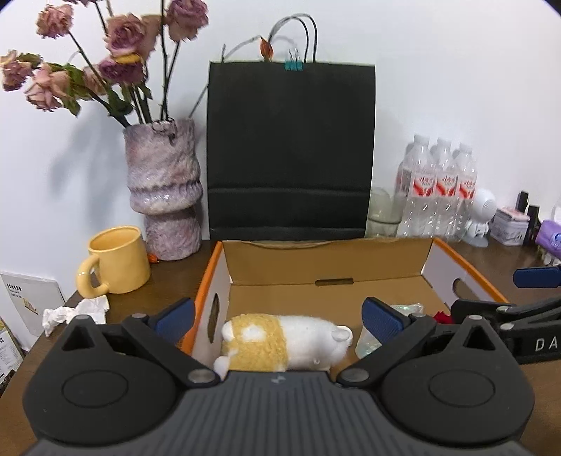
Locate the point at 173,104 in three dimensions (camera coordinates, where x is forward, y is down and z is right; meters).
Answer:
(0.427, -0.251, -0.202)

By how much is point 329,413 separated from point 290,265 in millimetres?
318

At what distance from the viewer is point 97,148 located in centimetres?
45.4

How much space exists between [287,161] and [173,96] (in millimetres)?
267

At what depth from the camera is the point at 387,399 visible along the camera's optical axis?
1.87 inches

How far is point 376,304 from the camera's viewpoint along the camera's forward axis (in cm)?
12.4

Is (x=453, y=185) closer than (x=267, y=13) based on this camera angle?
No

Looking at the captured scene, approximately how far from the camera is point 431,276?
35.9cm

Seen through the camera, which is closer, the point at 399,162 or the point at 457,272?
the point at 457,272

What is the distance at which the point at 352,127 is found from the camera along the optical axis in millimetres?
352

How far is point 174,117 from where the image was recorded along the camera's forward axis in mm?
438

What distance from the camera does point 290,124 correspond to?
1.176ft

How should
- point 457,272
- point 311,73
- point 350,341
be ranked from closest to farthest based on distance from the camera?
1. point 350,341
2. point 457,272
3. point 311,73

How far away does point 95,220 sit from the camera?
1.697ft

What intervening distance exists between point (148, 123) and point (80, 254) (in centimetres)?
46.1

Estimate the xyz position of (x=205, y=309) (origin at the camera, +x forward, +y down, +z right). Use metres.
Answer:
(0.234, 0.070, -0.070)

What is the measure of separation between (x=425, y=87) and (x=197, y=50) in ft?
1.517

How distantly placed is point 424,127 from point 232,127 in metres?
0.394

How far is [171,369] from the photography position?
0.197ft

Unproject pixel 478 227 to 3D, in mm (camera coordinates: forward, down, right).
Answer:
(493, -20, 473)

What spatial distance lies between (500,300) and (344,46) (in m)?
0.485

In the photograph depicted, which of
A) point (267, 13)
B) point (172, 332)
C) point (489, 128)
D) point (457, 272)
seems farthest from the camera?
point (489, 128)
